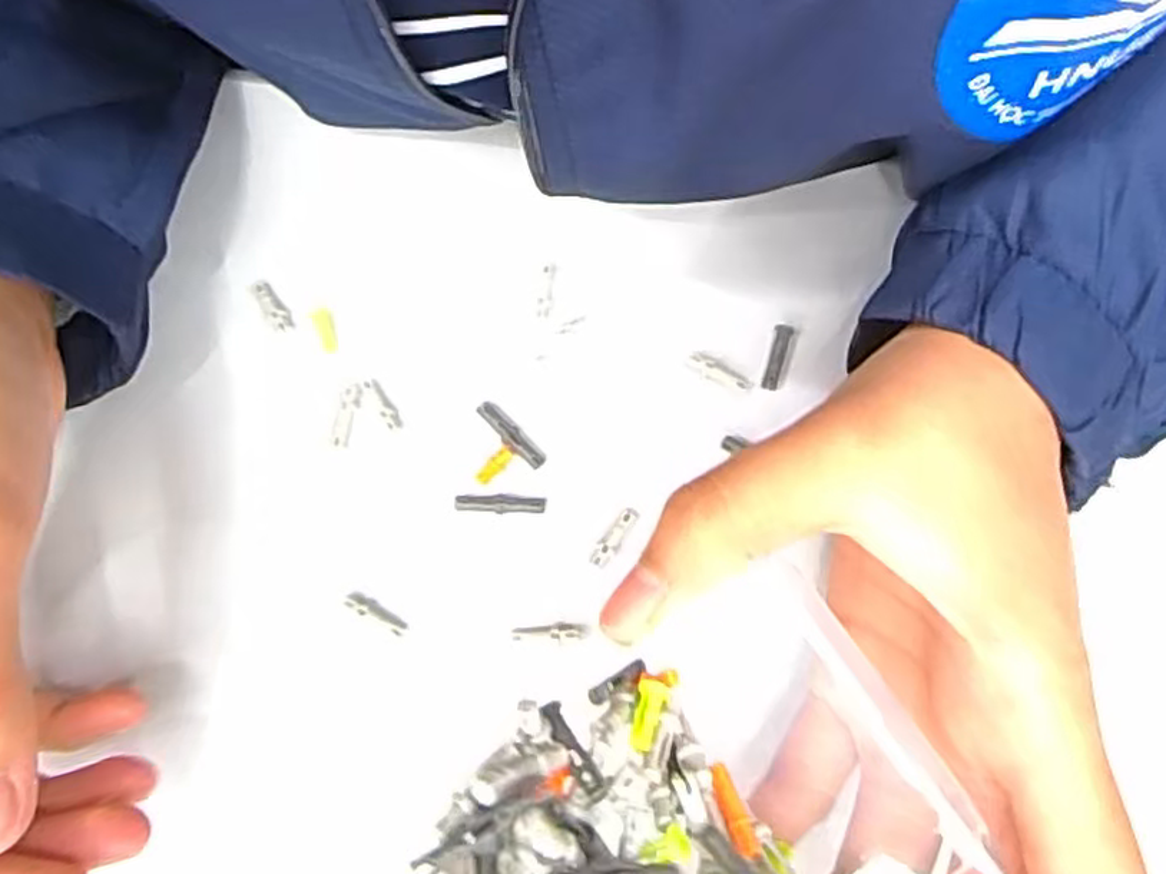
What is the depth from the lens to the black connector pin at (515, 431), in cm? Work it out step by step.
Opposite edges: (481, 403), (541, 466)
Actual size across the view ≈ 2.4 cm
Size in pixels = sqrt((541 - 481)^2 + (466 - 403)^2) = 87 px
Focal length ≈ 910 px
Depth = focal length * actual size / size in pixels = 910 * 2.4 / 87 = 25.1 cm
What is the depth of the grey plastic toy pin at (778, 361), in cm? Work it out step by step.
Opposite edges: (788, 324), (771, 391)
Actual size across the view ≈ 2.0 cm
Size in pixels = sqrt((788 - 771)^2 + (391 - 324)^2) = 69 px
Depth = focal length * actual size / size in pixels = 910 * 2.0 / 69 = 26.4 cm
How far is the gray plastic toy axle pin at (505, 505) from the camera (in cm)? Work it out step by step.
Opposite edges: (454, 503), (547, 503)
Actual size across the view ≈ 2.6 cm
Size in pixels = 547 - 454 = 93 px
Depth = focal length * actual size / size in pixels = 910 * 2.6 / 93 = 25.4 cm
